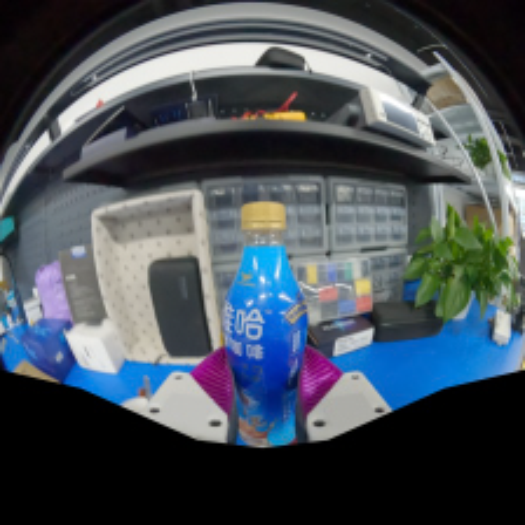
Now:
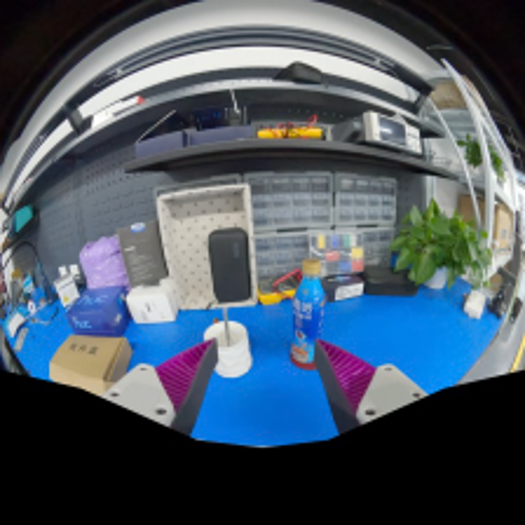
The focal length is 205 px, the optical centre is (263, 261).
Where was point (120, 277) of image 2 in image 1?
[67, 310]
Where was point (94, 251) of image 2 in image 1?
[44, 276]
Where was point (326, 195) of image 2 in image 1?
[318, 209]
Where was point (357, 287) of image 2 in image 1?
[365, 334]
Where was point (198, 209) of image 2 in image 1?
[142, 231]
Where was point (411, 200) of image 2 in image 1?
[419, 216]
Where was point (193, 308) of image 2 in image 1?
[140, 359]
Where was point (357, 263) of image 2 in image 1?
[363, 301]
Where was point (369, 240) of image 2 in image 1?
[376, 268]
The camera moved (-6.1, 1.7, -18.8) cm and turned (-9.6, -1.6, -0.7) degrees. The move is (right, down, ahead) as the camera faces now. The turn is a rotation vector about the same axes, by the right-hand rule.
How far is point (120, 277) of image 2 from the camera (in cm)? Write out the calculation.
Match in image 1: (67, 310)
Lens distortion: too large to triangulate
Estimated depth ≈ 56.5 cm
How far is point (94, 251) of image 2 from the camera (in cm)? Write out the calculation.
Match in image 1: (44, 276)
Lens distortion: too large to triangulate
Estimated depth ≈ 51.2 cm
